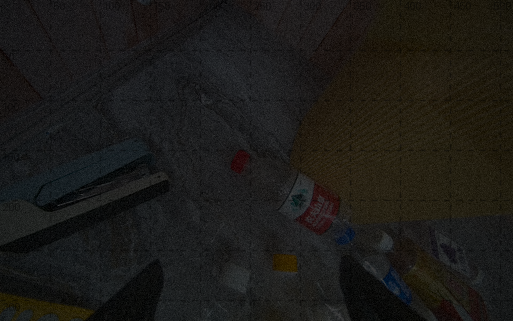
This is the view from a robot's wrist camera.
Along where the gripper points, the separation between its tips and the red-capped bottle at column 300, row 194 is 13.0 cm.
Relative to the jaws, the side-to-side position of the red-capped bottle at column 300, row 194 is 6.6 cm to the right.
